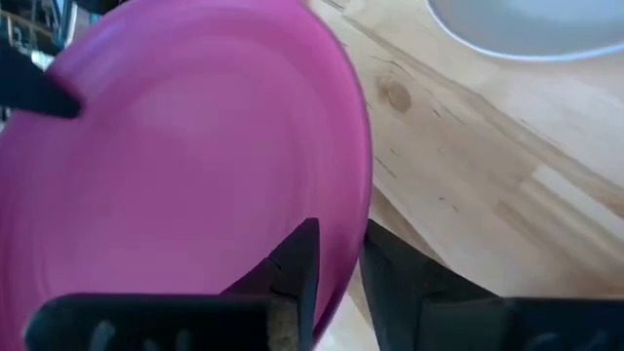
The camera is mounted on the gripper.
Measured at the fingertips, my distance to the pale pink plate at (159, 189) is 10.0 cm.
